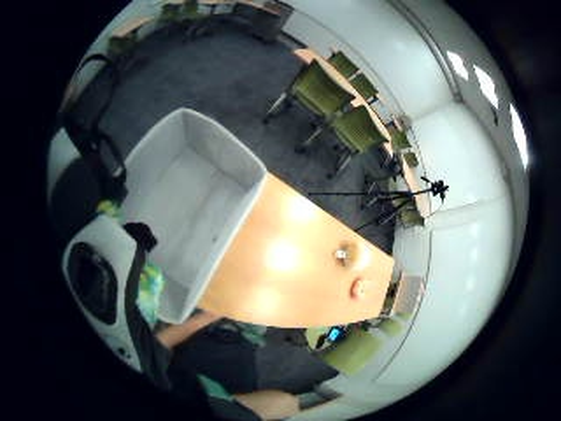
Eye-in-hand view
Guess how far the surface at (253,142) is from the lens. 1163 millimeters
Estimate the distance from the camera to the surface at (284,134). 1316 millimeters
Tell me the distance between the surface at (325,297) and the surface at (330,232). 232 millimeters
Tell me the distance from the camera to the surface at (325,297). 383 millimeters
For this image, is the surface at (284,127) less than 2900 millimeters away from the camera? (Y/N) Y
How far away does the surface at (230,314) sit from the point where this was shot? 285 millimeters
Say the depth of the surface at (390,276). 499 millimeters
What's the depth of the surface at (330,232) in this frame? 426 millimeters
